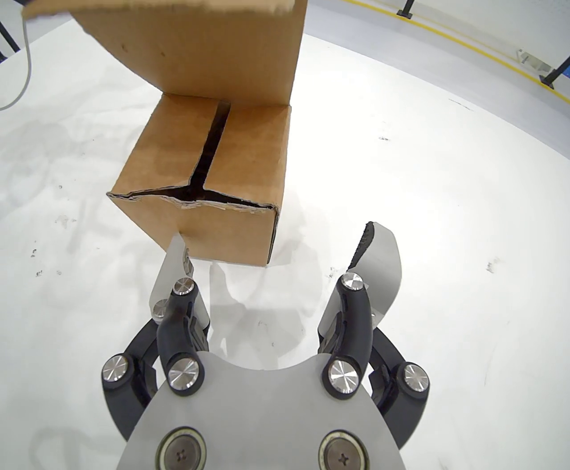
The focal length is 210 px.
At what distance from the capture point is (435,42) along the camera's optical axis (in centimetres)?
166.9

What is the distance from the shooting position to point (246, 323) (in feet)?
0.503

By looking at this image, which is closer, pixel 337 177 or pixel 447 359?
pixel 447 359

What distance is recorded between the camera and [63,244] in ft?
0.563

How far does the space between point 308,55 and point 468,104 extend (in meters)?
0.233

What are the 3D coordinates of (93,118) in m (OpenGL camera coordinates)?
(-0.194, 0.123, -0.226)

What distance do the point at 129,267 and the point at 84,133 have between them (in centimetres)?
16.5

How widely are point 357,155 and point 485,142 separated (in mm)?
179

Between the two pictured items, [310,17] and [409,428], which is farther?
[310,17]

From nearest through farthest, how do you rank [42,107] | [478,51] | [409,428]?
1. [409,428]
2. [42,107]
3. [478,51]

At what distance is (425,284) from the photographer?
16.7cm

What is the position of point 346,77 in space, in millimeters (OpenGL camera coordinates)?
(101, 202, -270)

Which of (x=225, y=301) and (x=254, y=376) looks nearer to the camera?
(x=254, y=376)

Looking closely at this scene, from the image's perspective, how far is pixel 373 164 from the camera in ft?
0.701

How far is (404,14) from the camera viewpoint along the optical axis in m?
1.786

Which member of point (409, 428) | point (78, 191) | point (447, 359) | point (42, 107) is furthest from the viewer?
point (42, 107)

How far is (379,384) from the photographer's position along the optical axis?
0.070m

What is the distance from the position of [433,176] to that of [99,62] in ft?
1.430

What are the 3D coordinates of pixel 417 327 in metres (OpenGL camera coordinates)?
(0.112, -0.074, -0.154)

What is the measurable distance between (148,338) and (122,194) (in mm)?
62

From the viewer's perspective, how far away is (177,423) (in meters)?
0.049

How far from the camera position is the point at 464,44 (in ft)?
5.569

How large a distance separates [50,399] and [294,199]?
227mm
